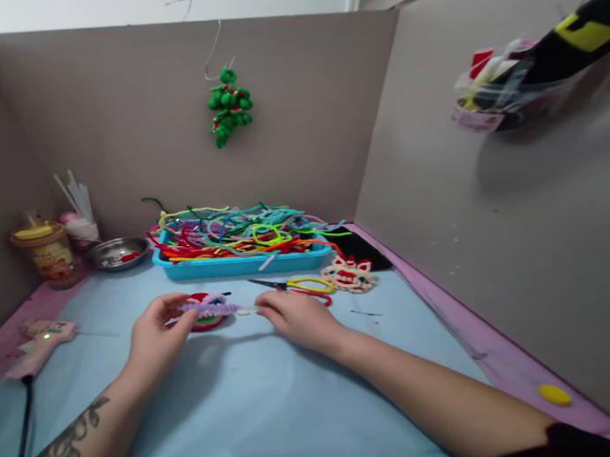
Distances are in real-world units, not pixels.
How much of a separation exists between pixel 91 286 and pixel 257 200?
0.483 metres

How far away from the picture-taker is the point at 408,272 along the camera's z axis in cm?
65.6

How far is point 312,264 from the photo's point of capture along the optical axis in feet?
2.059

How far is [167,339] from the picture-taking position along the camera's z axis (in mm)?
300

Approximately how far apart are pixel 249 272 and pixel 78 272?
14.47 inches

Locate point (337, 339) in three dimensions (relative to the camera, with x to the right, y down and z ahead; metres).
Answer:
(0.034, 0.174, 0.363)

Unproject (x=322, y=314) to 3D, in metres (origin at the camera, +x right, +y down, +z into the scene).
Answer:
(0.017, 0.148, 0.389)

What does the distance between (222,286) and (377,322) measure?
27.2 cm

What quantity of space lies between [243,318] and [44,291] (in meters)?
0.415

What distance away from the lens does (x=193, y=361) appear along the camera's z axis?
1.223ft

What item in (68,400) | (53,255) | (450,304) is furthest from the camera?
(450,304)

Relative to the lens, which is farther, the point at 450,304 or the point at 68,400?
the point at 450,304

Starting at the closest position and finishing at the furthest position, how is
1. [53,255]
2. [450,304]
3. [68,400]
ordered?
[68,400], [53,255], [450,304]

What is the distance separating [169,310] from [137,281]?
9.42 inches

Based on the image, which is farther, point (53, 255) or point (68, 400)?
point (53, 255)

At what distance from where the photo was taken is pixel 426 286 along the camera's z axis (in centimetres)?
61.4

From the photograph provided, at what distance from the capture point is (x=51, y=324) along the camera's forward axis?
1.206ft

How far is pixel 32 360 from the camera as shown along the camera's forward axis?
1.016ft

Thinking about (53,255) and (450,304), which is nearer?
(53,255)

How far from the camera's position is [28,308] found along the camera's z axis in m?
0.409

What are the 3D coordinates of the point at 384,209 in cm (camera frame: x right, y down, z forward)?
(17.3, -5.9, 72.5)

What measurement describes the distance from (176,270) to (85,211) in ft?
1.014

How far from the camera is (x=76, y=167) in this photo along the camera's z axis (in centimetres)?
51.9
